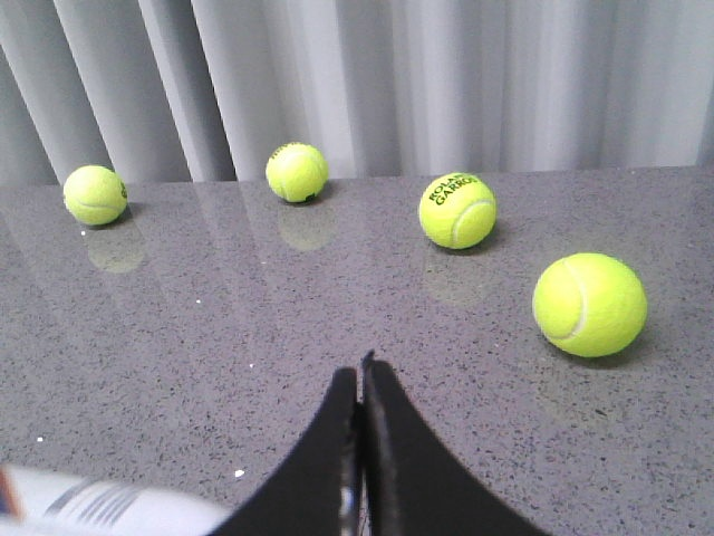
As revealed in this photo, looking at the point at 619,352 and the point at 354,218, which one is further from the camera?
the point at 354,218

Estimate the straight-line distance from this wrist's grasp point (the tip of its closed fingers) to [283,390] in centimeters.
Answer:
27.1

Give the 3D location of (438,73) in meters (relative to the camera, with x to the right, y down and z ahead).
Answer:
(0.095, -0.203, 0.616)

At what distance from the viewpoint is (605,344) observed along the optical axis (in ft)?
1.111

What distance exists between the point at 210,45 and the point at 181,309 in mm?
332

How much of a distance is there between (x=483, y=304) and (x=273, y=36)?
0.414 meters

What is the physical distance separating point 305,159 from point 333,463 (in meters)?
0.542

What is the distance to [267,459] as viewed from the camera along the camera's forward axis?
0.327 metres

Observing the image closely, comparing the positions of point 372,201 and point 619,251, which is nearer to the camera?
point 619,251

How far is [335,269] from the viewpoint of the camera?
50.2cm

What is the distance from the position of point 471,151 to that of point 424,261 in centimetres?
22.9

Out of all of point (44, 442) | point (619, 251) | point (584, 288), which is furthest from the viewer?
point (619, 251)

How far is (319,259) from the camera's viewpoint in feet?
1.710

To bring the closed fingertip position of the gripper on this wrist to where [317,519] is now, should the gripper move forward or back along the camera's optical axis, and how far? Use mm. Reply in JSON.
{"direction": "back", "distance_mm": 53}

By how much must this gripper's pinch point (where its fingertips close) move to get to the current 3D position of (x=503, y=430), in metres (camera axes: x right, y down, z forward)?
(0.085, 0.071, 0.207)

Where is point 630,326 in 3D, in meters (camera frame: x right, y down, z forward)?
(0.169, 0.043, 0.337)

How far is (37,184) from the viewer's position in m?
0.820

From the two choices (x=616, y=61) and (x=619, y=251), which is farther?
(x=616, y=61)

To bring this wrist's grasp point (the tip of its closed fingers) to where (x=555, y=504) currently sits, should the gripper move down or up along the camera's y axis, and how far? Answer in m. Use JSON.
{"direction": "down", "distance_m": 0.094}

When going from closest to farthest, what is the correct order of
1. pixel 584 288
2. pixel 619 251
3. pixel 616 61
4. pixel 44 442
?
pixel 584 288 < pixel 44 442 < pixel 619 251 < pixel 616 61

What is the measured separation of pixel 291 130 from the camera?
2.322ft

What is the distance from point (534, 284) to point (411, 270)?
0.340 feet

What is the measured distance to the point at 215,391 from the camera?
0.383 m

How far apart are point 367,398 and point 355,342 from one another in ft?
1.030

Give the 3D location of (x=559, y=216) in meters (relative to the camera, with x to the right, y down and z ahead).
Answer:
(0.200, -0.038, 0.536)

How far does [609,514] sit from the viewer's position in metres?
0.273

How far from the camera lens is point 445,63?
0.608 metres
